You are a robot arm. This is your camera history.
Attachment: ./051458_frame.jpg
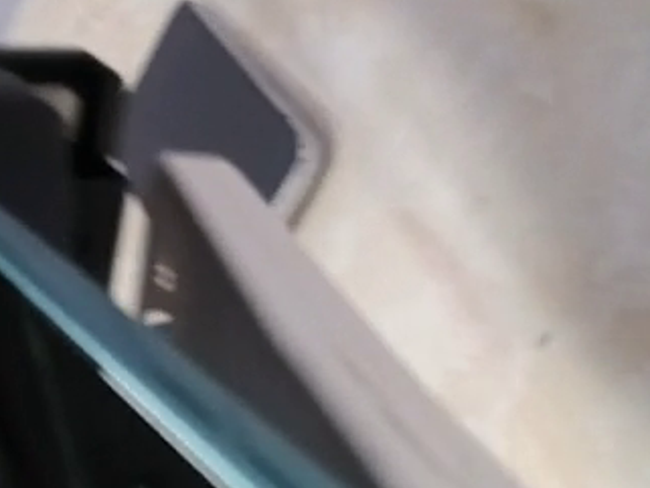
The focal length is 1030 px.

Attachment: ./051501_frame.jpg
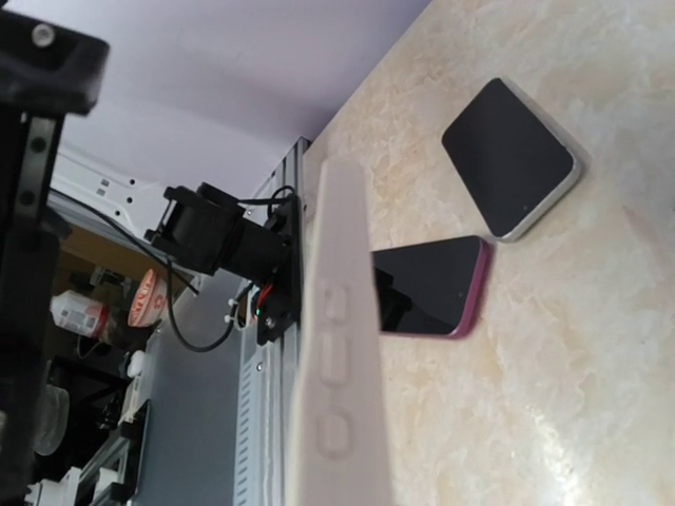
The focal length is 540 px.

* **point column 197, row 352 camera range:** 28.8 inches.
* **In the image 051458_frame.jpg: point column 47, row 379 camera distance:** 4.2 inches.
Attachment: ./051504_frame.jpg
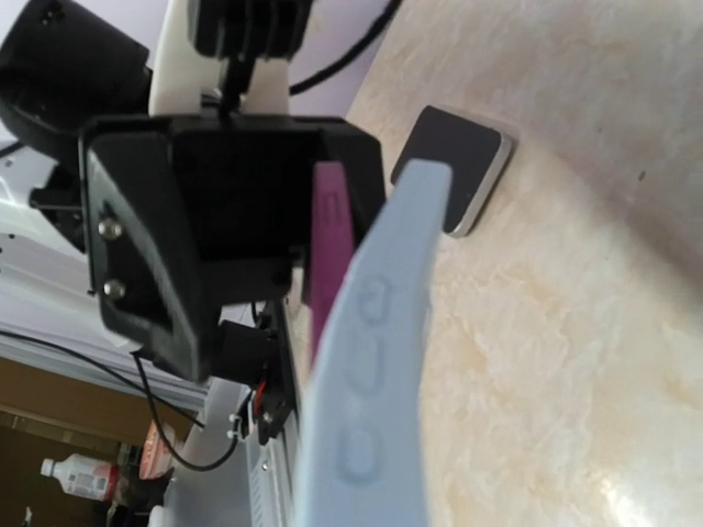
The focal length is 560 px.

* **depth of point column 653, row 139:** 8.8 inches.
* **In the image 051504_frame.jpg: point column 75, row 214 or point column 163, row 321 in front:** Point column 163, row 321.
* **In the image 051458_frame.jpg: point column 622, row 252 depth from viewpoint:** 8.5 inches.
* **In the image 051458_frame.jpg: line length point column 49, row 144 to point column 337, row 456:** 3.4 inches.
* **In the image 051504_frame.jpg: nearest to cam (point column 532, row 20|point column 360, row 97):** Point column 532, row 20.
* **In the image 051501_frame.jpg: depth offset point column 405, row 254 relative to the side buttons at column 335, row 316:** 13.0 inches.
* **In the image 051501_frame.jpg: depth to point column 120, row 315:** 40.1 inches.
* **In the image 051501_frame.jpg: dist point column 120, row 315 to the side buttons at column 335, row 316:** 40.7 inches.
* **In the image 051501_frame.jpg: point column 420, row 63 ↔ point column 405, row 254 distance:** 9.4 inches.
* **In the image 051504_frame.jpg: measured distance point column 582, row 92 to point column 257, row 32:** 7.7 inches.
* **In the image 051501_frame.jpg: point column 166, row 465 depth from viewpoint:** 26.8 inches.
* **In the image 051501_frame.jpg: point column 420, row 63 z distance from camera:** 21.3 inches.
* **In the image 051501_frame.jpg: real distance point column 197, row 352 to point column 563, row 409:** 22.5 inches.
